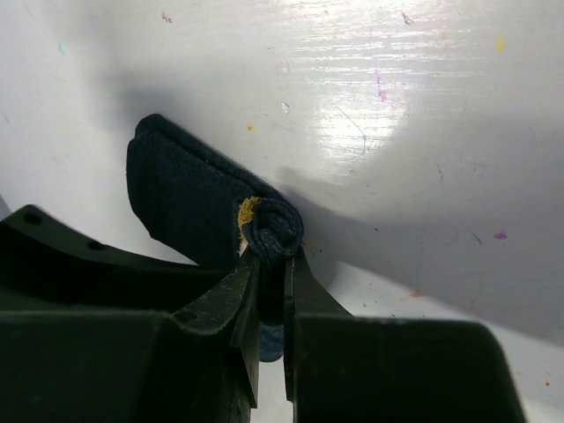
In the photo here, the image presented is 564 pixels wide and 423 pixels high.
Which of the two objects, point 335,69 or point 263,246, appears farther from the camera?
point 263,246

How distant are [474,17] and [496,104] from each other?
0.071ft

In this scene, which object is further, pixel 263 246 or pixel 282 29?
pixel 263 246

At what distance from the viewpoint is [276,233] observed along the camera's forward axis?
0.453ft

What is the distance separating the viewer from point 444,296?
0.412 feet

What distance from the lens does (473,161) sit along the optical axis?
3.82 inches

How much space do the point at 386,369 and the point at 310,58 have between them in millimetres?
102

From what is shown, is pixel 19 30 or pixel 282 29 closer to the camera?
pixel 282 29

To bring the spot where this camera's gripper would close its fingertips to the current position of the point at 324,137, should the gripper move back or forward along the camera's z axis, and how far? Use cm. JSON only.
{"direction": "back", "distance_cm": 2.7}

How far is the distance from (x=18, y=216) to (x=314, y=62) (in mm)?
158

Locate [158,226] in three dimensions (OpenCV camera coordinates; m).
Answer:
(-0.079, 0.010, 0.208)

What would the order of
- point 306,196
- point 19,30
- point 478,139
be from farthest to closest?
point 19,30 > point 306,196 > point 478,139

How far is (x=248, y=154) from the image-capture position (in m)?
0.150

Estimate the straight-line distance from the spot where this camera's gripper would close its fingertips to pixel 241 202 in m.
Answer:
0.028

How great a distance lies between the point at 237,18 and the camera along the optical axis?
0.119 m

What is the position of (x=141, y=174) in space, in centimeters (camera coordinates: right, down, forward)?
(-8.3, -1.9, 19.4)

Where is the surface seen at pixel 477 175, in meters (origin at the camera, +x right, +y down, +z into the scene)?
(0.054, -0.010, 0.099)

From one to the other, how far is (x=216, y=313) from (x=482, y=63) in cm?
8.7

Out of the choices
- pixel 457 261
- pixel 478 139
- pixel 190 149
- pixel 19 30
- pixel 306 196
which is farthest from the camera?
pixel 19 30

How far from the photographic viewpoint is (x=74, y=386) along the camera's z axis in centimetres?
3.0

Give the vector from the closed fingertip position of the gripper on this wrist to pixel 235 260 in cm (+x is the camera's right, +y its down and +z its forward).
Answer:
(-2.2, 0.8, 3.1)

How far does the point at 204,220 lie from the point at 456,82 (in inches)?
5.15

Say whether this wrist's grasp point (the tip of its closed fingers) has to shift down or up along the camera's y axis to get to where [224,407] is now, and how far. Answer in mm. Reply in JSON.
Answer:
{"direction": "down", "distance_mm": 17}

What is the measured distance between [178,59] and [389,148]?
0.320 feet

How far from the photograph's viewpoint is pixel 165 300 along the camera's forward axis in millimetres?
172

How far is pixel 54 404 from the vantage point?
0.029 meters

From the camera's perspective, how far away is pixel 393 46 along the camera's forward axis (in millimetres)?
95
